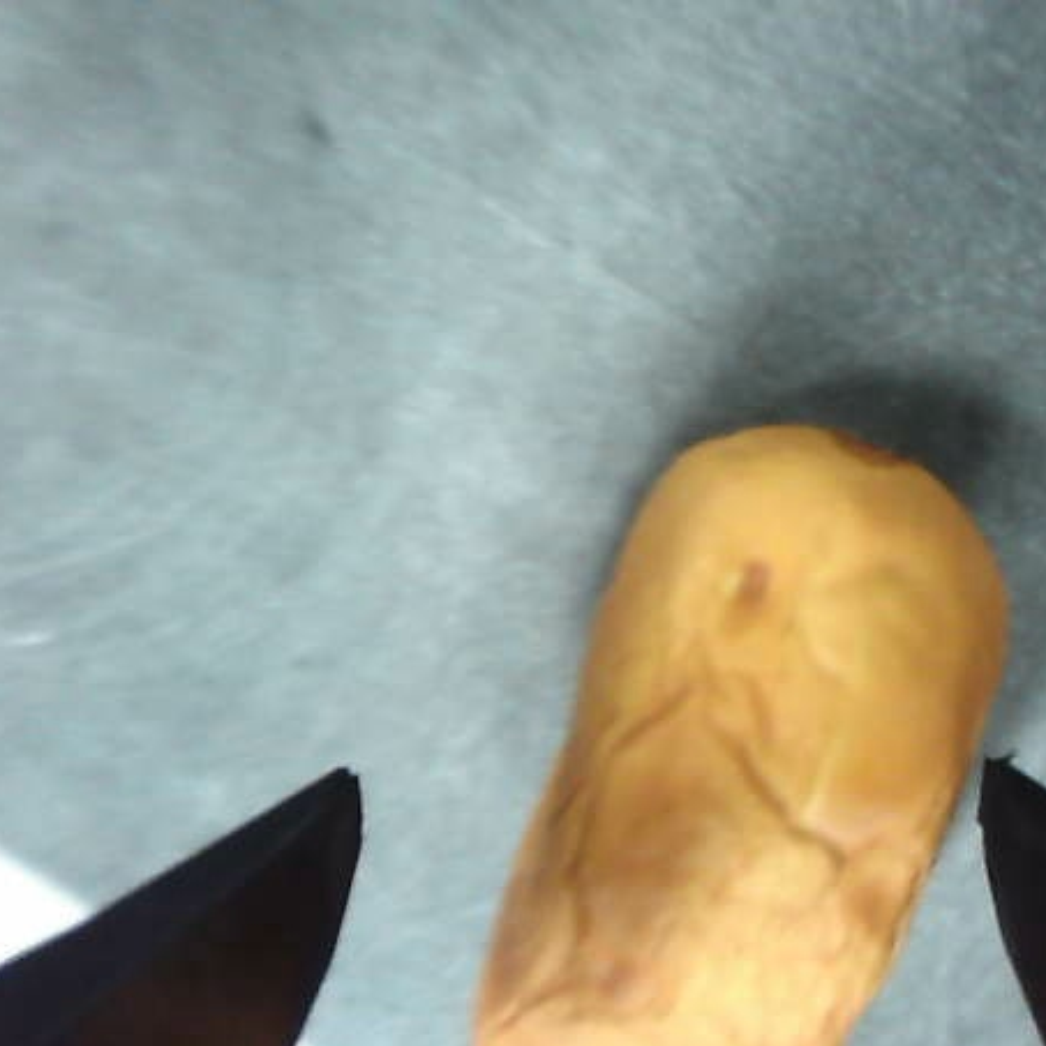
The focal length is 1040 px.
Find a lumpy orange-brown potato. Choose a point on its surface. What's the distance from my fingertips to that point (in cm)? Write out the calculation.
Where the fingertips would meet: at (678, 801), depth ≈ 12.3 cm
Lumpy orange-brown potato: at (797, 656), depth ≈ 10.9 cm
Ahead = object depth - fingertip depth = 10.9 - 12.3 = -1.4 cm
Right of the fingertips ≈ 1.2 cm
Down from the fingertips ≈ -1.8 cm
Straight-line distance = √(ahead² + right² + down²) = √((-1.4)² + 1.2² + (-1.8)²) = 2.6 cm
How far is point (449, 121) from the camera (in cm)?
14.6
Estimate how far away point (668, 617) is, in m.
0.114
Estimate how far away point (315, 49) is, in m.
0.147
